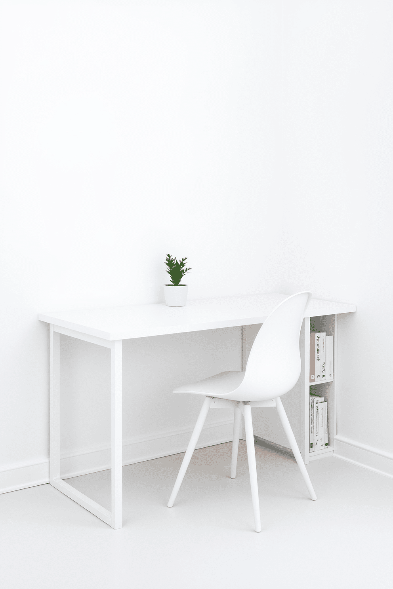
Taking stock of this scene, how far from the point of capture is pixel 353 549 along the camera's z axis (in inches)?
74.4

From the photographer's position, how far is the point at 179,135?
268cm

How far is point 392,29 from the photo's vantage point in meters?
2.42

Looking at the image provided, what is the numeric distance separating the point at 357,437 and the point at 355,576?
98 centimetres

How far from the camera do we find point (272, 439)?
2812 mm

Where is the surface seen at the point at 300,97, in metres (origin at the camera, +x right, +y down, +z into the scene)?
(0.51, -0.96, 2.90)

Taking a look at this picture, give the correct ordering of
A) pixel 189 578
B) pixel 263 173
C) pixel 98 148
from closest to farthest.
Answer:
pixel 189 578 < pixel 98 148 < pixel 263 173

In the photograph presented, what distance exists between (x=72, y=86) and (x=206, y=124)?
674 millimetres

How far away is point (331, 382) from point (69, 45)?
6.04 ft

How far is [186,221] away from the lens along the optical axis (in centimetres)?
274

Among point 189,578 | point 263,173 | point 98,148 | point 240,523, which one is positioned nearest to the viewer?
point 189,578

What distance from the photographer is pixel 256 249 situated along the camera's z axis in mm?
2998

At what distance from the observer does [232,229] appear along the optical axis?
114 inches

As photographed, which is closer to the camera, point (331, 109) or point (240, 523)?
point (240, 523)

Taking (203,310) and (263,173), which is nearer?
(203,310)

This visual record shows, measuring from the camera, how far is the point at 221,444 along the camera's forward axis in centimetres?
292

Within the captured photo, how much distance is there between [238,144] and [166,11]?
0.68 meters

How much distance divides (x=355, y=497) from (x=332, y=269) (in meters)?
1.03

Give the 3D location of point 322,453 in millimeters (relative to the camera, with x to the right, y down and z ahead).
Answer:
(576, 730, 2721)

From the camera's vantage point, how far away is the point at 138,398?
265cm

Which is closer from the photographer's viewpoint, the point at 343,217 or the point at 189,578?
the point at 189,578

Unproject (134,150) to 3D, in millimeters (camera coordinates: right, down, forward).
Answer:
(-268, -618, 2547)

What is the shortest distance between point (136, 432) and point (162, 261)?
774 millimetres
